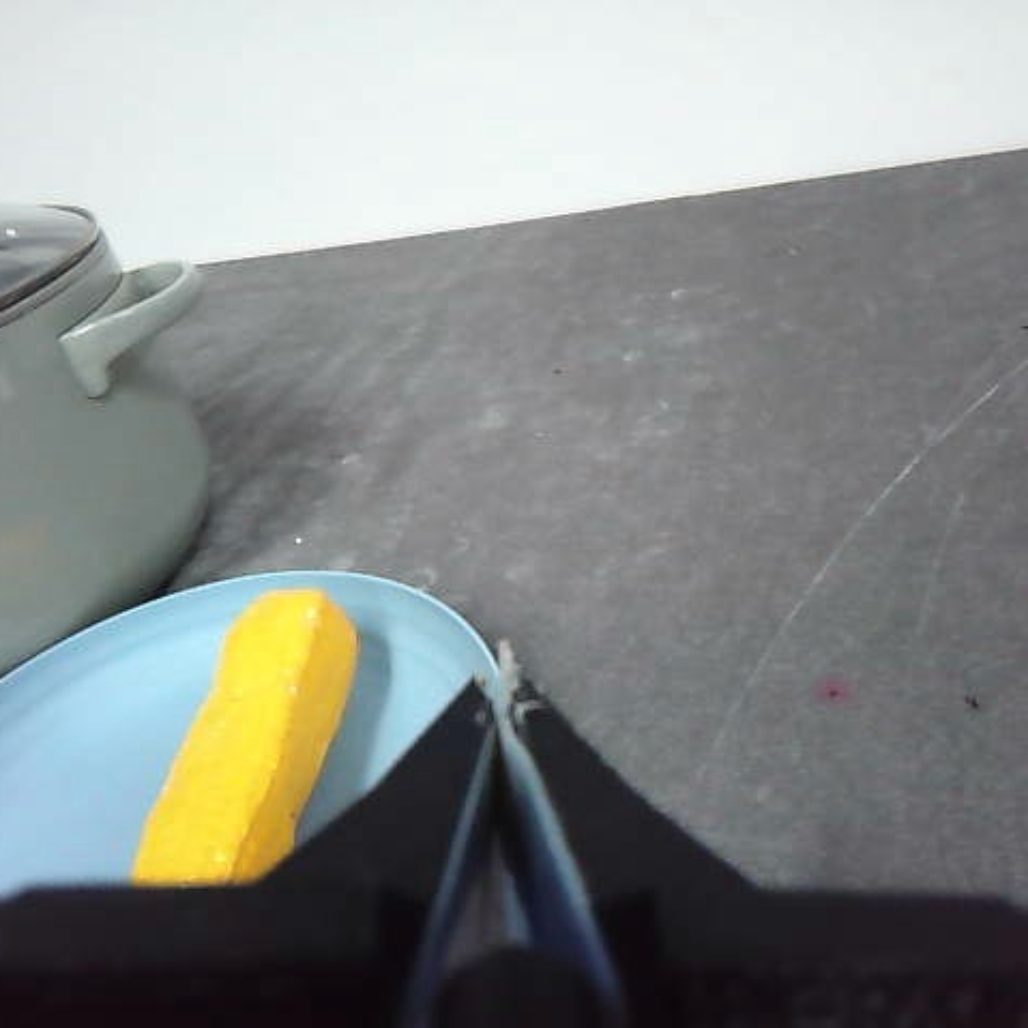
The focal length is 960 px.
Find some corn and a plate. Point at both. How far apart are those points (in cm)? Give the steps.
Corn: pixel (252, 741), depth ≈ 26.6 cm
Plate: pixel (35, 752), depth ≈ 32.6 cm
Gap in the image plane ≈ 8.9 cm
Depth gap = 32.6 − 26.6 = 6.0 cm
Total distance = √(gap in the image plane² + depth gap²) = √(8.9² + 6.0²) = 10.7 cm
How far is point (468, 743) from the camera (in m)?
0.11
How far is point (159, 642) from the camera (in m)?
0.35
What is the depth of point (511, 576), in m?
0.37
